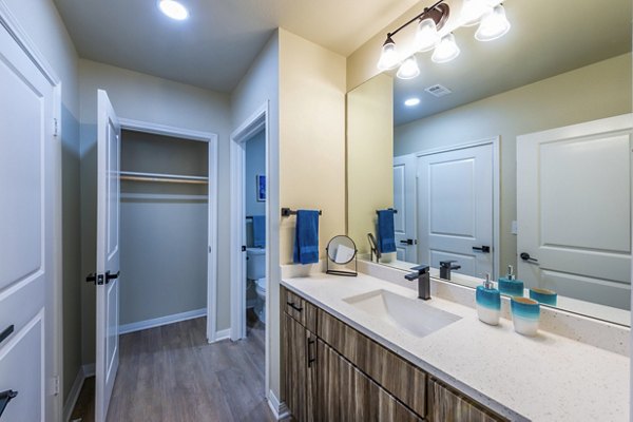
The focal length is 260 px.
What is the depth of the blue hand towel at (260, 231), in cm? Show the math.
Endpoints: (259, 215), (259, 247)
Physical size: about 39.4 cm
Size in the image = 247 - 215 = 32 px
Distance from the camera = focal length * physical size / size in the image = 260 * 39.4 / 32 = 320.1 cm
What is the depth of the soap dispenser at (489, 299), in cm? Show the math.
Endpoints: (487, 274), (490, 325)
Physical size: about 20.4 cm
Size in the image = sqrt((490 - 487)^2 + (325 - 274)^2) = 51 px
Distance from the camera = focal length * physical size / size in the image = 260 * 20.4 / 51 = 104.0 cm
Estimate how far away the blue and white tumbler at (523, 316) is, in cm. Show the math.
Endpoints: (525, 297), (525, 335)
Physical size: about 13.8 cm
Size in the image = 335 - 297 = 38 px
Distance from the camera = focal length * physical size / size in the image = 260 * 13.8 / 38 = 94.4 cm
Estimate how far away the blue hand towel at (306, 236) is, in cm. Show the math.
Endpoints: (307, 209), (305, 264)
Physical size: about 34.9 cm
Size in the image = sqrt((307 - 305)^2 + (264 - 209)^2) = 55 px
Distance from the camera = focal length * physical size / size in the image = 260 * 34.9 / 55 = 165.0 cm
